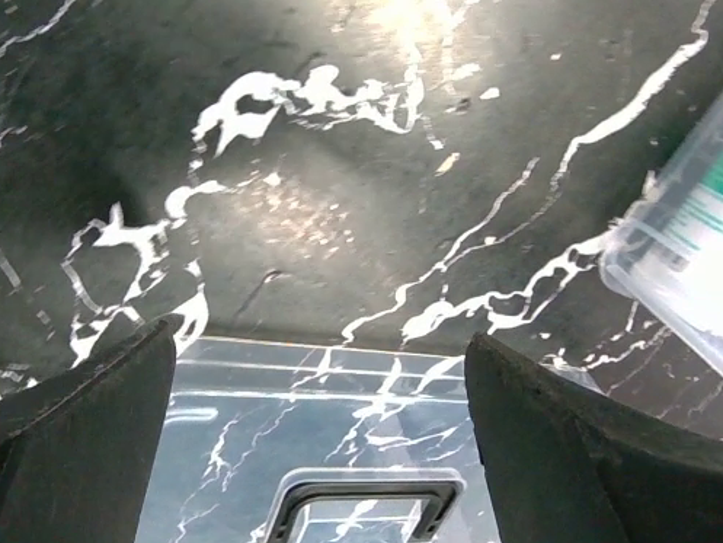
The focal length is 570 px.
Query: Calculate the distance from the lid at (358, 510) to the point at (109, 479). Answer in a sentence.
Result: Measured point to point, the lid at (358, 510) and the point at (109, 479) are 0.189 m apart.
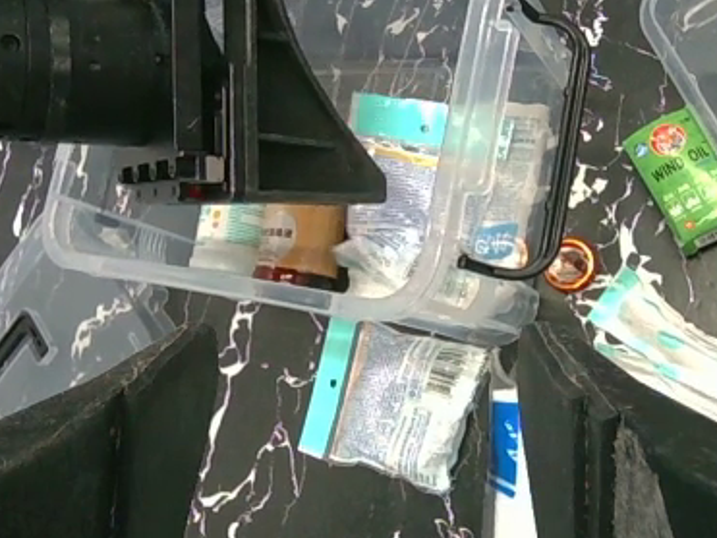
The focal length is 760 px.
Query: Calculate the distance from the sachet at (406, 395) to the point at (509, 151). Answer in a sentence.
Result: Measured point to point, the sachet at (406, 395) and the point at (509, 151) are 0.128 m apart.
